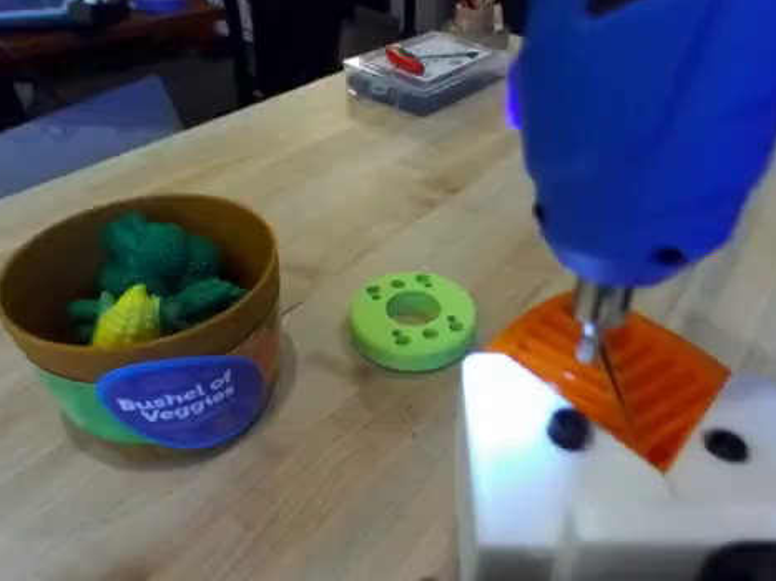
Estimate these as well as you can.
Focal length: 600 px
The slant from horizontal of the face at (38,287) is 79 deg.
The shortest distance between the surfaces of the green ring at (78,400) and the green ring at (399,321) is 0.133 metres.
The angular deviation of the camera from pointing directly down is 52 deg.
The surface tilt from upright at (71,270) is 13 deg.
